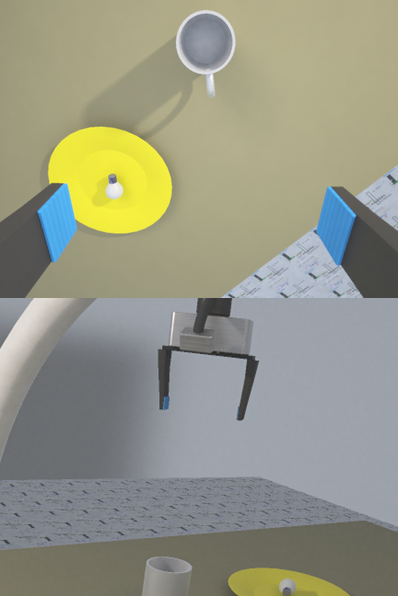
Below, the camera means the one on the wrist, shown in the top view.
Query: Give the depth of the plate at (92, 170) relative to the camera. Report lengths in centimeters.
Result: Approximately 46.2 centimeters.
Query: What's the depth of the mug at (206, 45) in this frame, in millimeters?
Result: It's about 374 millimeters away.
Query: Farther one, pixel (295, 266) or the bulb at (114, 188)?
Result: Pixel (295, 266) is further.
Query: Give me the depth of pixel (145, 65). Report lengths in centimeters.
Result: That's 39.1 centimeters.
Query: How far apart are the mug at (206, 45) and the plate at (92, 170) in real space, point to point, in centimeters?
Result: Around 29.2 centimeters.
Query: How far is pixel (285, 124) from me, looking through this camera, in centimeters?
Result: 42.3 centimeters or so.
